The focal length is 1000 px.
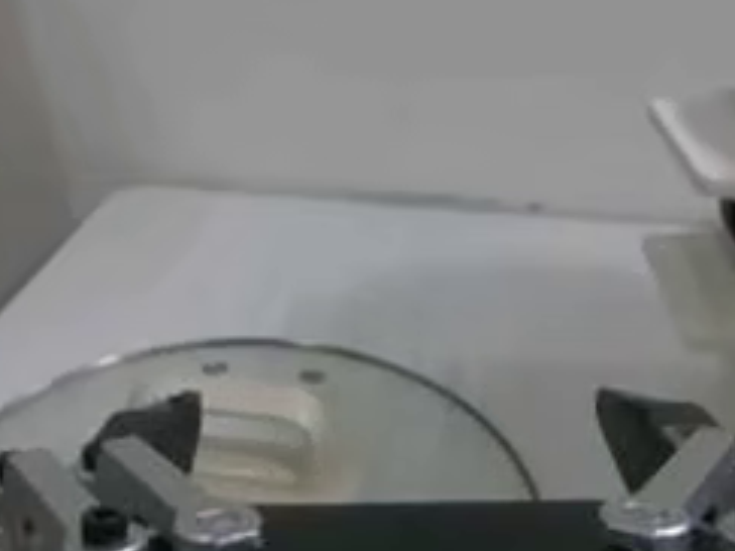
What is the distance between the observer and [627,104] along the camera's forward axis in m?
0.704

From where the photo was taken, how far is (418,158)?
745mm

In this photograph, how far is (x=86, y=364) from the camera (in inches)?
22.03

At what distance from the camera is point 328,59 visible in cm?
71.6

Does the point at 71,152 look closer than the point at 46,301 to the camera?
No

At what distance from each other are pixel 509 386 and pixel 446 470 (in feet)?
0.283

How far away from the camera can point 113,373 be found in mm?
549

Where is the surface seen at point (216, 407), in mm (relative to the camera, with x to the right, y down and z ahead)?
(-62, 52, 409)

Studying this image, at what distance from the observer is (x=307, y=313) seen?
0.616 meters

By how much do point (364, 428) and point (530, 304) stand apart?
0.551 feet

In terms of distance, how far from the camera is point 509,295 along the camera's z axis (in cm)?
64.1

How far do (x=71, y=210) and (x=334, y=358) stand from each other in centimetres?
34.2

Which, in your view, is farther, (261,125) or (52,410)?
(261,125)

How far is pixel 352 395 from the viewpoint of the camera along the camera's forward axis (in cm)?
53.3

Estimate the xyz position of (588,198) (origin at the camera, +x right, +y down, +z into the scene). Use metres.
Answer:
(0.164, -0.058, 0.743)

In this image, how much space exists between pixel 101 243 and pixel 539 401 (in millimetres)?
325

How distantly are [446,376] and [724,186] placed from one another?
0.263 meters

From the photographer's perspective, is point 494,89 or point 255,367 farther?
point 494,89

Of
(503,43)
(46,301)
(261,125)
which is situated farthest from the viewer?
(261,125)

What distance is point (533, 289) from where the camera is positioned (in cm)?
64.5

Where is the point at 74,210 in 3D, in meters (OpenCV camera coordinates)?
(-0.239, -0.054, 0.803)

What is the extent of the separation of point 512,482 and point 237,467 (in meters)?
0.131

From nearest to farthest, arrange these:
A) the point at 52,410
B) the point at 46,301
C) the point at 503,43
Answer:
the point at 52,410, the point at 46,301, the point at 503,43
